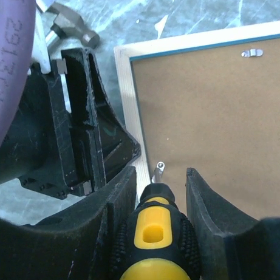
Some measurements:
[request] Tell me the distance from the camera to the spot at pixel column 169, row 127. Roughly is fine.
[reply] 11 inches.
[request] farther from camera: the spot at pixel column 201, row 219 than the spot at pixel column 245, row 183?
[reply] No.
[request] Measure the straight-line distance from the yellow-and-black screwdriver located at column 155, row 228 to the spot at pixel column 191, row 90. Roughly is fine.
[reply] 8 inches.
